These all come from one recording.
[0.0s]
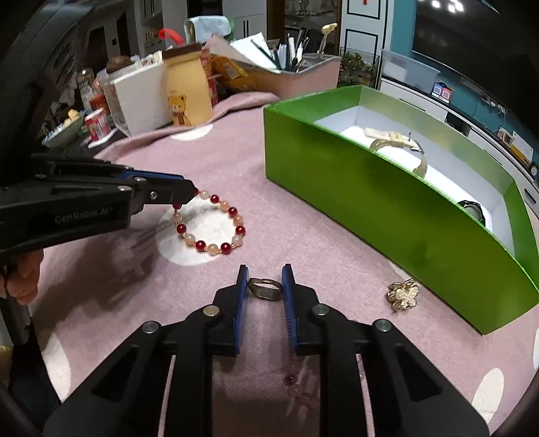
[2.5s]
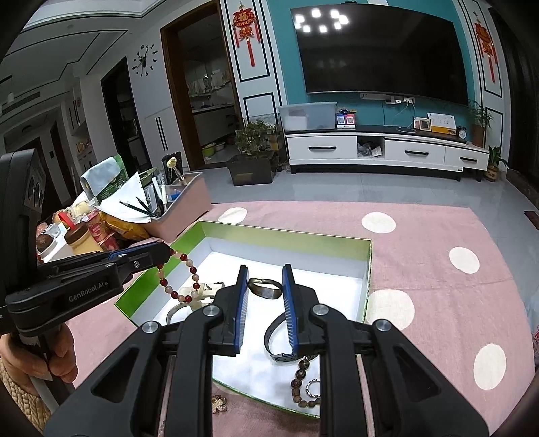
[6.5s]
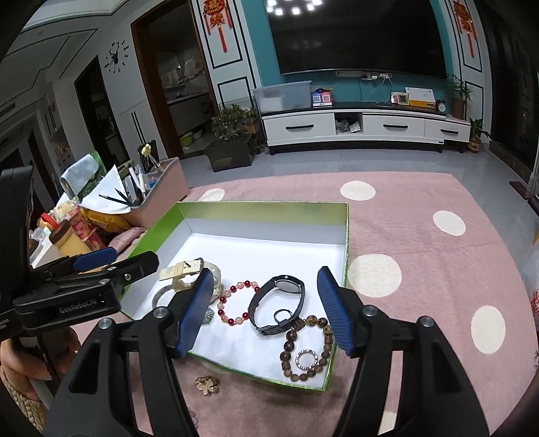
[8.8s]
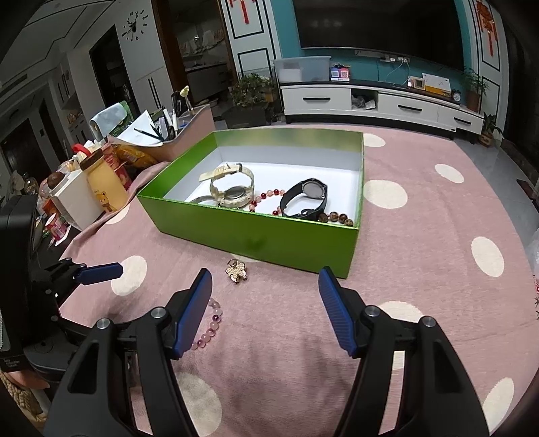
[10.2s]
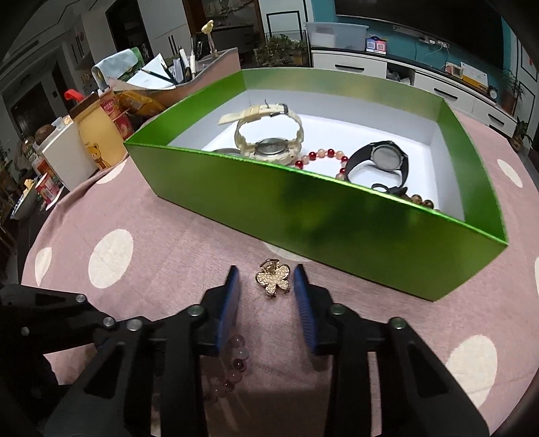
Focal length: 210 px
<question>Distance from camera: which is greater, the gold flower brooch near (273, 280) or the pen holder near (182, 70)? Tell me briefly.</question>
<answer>The pen holder, I'd say.</answer>
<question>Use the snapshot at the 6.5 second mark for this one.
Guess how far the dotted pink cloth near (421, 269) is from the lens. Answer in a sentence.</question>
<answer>It's roughly 8.3in from the lens.</answer>
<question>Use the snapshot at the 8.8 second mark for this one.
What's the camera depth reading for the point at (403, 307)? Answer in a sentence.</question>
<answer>The depth is 6.0in.</answer>
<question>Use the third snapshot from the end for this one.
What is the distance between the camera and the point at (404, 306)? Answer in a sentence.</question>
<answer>That's 7.2in.</answer>
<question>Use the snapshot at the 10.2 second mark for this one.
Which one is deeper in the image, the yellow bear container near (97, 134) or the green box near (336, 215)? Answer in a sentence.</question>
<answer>My answer is the yellow bear container.</answer>
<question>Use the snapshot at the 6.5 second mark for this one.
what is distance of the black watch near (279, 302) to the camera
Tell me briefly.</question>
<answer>Approximately 9.0in.</answer>
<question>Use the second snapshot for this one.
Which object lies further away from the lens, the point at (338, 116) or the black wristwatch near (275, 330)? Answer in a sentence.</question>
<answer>The point at (338, 116) is the farther one.</answer>
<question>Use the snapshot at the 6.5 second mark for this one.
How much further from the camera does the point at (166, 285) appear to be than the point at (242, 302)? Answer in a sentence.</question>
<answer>My estimate is 1.6in.</answer>
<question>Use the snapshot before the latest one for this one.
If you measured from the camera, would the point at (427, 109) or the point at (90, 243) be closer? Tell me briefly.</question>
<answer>Going with the point at (90, 243).</answer>
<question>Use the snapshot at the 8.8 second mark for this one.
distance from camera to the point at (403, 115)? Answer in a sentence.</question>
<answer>It's 52.2in away.</answer>
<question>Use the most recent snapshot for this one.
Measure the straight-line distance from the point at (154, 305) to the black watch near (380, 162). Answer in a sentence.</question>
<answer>It's about 9.0in.</answer>
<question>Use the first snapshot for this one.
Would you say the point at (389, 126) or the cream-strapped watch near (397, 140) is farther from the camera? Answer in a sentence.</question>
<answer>I think the point at (389, 126).</answer>
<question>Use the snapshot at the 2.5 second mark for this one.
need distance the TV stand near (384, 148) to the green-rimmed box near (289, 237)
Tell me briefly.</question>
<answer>About 62.8in, straight-line.</answer>
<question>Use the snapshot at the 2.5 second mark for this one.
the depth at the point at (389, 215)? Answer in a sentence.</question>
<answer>It's about 15.0in away.</answer>
